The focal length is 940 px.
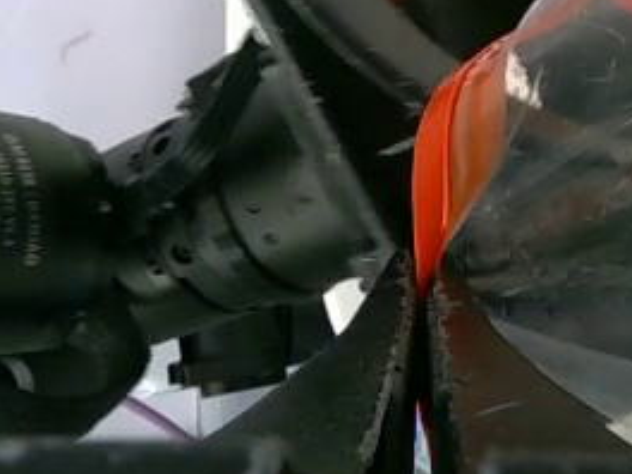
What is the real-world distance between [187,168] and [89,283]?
0.034m

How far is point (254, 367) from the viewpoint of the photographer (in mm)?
580

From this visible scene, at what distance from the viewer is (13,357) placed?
0.226 meters

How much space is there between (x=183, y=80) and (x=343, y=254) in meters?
0.719

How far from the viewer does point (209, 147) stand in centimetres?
21.6

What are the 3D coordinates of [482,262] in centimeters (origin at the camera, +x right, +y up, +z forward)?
(2.8, -0.4, 16.1)

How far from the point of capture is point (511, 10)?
0.239 metres

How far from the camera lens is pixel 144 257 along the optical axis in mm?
228

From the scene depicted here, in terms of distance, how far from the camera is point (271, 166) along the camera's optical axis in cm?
21.4

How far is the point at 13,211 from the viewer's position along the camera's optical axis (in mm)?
196

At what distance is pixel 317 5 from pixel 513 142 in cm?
4.0

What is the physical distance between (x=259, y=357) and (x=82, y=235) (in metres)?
0.375

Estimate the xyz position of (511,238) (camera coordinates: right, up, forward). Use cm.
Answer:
(3.3, 0.0, 16.1)

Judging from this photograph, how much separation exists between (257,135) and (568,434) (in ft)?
0.473

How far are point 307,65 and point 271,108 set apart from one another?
5.3 cm

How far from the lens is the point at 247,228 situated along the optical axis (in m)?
0.220

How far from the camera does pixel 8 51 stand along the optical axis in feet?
2.705

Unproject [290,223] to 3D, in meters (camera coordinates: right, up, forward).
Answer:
(-0.007, 0.004, 0.215)
